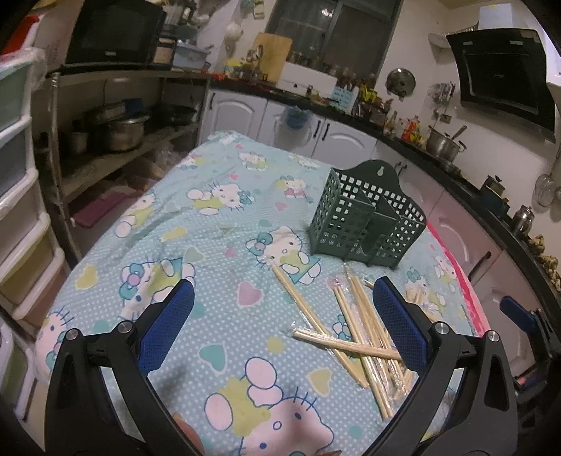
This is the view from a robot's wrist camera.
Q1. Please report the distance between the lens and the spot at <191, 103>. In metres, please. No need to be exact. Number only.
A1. 1.25

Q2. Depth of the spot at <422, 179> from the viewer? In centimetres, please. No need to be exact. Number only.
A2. 86

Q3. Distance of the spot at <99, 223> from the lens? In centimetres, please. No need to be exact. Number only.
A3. 55

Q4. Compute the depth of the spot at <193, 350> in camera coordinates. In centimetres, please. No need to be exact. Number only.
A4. 17

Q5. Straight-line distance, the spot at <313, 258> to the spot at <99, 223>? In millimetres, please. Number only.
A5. 692

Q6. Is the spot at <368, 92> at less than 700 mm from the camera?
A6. No.

